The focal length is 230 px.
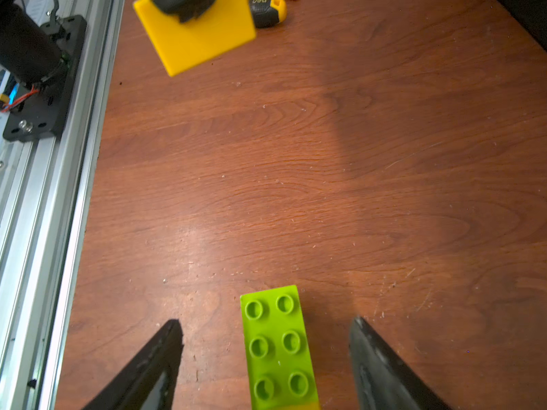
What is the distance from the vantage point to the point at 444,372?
0.516 feet

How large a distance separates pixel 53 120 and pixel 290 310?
0.339 m

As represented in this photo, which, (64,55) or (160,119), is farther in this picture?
(64,55)

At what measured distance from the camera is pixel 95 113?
281 mm

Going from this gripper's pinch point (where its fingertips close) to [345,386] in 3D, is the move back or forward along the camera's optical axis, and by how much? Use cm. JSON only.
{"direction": "forward", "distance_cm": 6.4}

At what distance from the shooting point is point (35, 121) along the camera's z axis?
265mm

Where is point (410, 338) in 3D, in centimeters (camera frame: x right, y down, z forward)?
(9.5, 8.7, 16.5)

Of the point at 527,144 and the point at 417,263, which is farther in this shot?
the point at 527,144

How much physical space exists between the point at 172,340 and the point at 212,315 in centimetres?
10.2

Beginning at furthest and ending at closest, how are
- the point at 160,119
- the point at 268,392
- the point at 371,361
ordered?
the point at 160,119, the point at 268,392, the point at 371,361

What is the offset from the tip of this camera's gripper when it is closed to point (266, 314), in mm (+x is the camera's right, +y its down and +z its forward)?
(-2, 4, 25)

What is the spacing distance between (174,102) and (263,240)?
0.615 feet

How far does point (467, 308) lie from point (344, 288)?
0.274 feet

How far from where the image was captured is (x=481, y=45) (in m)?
0.243

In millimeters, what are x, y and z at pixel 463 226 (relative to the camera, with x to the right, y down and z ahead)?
(149, 16, 186)

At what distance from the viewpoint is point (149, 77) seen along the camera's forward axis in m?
0.280

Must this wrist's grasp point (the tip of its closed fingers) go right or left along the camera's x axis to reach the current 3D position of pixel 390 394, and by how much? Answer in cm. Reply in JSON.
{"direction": "right", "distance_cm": 3.6}

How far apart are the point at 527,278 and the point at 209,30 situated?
249 mm

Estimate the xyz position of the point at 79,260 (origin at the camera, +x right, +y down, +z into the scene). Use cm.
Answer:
(-18.4, 4.9, 21.3)

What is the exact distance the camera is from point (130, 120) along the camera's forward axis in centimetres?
26.2

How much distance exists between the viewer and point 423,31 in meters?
0.257

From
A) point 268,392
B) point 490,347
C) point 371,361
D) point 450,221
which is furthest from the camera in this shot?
point 450,221

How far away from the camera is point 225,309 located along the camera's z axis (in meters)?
0.185

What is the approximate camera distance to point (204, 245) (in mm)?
204

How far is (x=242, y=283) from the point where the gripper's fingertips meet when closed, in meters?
0.097

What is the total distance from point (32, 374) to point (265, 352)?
231 mm

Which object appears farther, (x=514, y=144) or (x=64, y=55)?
(x=64, y=55)
